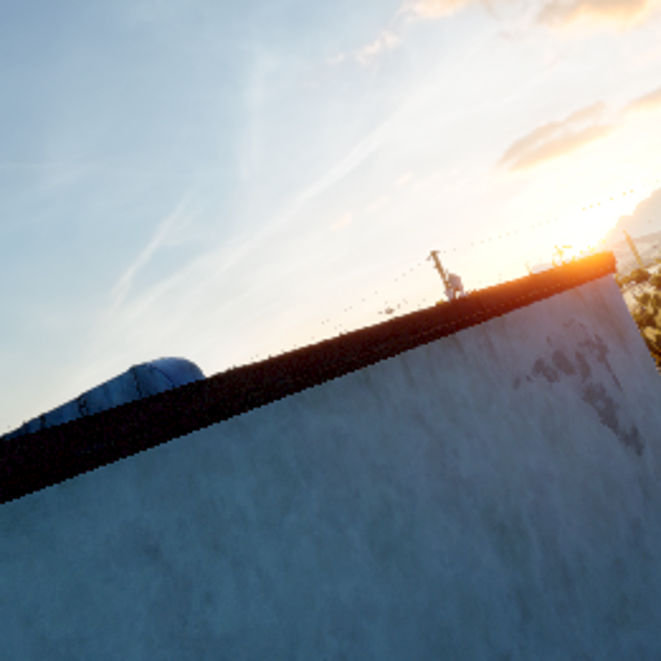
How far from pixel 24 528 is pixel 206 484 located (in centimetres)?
109

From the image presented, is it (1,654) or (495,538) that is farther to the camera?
(495,538)

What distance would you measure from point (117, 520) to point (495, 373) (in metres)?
3.85

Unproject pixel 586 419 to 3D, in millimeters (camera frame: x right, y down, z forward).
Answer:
(2403, 754, 8126)

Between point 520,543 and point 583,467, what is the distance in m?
1.36

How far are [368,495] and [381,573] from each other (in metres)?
0.47

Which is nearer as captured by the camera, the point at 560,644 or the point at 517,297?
the point at 560,644

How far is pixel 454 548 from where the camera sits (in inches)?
246

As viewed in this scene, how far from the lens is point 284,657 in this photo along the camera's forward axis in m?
4.98

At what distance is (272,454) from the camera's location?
531cm

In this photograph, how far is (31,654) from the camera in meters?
4.02

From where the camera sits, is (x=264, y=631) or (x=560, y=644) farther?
(x=560, y=644)

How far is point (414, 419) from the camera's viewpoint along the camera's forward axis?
6.37 meters

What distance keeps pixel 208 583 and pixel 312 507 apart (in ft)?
2.95

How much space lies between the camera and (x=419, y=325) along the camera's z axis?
663 centimetres

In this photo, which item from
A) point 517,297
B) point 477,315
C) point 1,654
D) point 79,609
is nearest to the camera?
point 1,654

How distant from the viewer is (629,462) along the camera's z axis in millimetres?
8415

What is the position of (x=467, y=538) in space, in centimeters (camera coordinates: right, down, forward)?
(97, 142, 638)

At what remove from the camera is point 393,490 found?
5.99 metres

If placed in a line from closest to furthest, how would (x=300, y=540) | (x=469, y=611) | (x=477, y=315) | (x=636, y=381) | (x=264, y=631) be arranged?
(x=264, y=631)
(x=300, y=540)
(x=469, y=611)
(x=477, y=315)
(x=636, y=381)

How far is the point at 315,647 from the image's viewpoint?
5.14 meters

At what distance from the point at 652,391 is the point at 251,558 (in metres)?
5.87

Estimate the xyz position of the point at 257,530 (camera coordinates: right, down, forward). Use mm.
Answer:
(-438, 1102, 5076)
